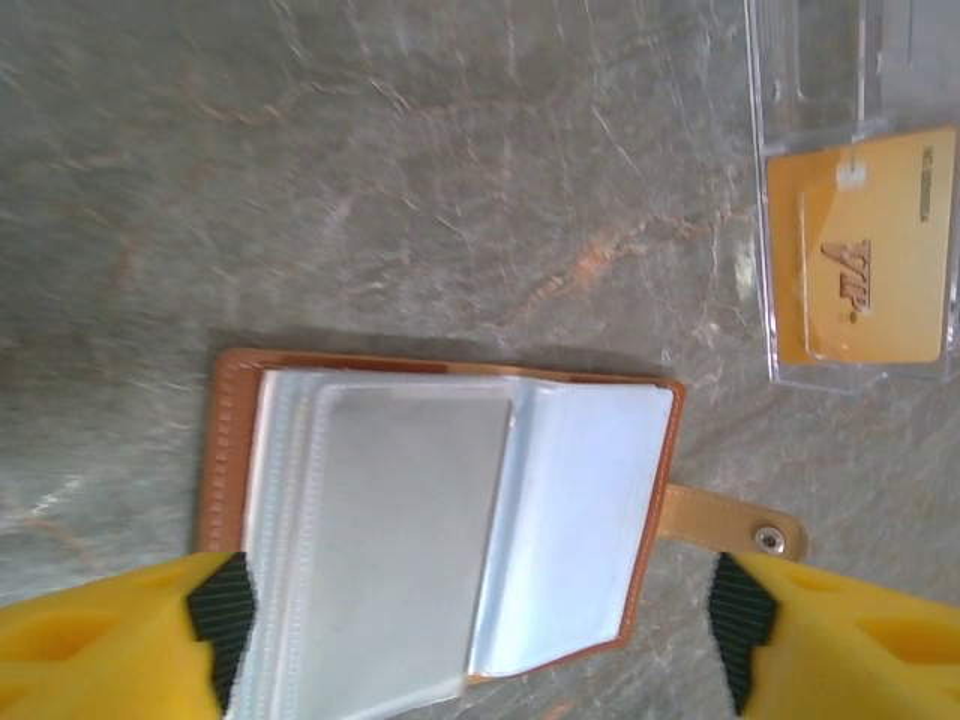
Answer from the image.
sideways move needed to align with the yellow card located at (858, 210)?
13.5cm to the right or so.
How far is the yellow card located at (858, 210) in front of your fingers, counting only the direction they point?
Around 14.6cm to go.
